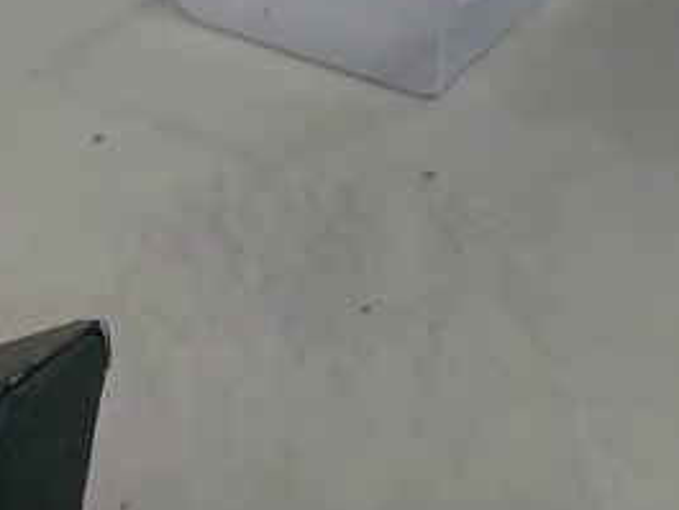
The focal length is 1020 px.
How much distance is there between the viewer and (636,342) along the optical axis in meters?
0.213

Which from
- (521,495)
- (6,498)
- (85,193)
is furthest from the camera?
(85,193)

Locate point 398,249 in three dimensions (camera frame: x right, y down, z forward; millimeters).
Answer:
(14, -1, 236)

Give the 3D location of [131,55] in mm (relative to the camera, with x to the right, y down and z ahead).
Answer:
(-61, -58, 299)

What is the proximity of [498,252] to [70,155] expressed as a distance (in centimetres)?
11.3

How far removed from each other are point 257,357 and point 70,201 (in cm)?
7.2

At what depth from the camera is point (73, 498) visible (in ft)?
0.298

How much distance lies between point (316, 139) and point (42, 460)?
19.3 cm

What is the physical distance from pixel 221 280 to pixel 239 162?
44 millimetres

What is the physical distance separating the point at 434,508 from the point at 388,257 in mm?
68

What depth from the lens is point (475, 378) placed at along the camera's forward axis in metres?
0.207

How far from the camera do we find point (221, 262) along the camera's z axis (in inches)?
9.19

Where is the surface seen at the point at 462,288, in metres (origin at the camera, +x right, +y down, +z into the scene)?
(0.028, 0.008, 0.226)

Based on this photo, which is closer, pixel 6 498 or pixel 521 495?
pixel 6 498

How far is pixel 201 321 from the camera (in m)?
0.219

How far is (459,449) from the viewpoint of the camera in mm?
194

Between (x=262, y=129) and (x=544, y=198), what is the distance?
0.077 meters

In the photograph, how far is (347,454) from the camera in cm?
19.3

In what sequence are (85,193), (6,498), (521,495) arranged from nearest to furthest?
(6,498) → (521,495) → (85,193)

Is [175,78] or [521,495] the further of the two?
[175,78]

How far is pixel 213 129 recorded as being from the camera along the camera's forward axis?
0.893 feet

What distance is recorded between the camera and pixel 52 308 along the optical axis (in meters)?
0.222
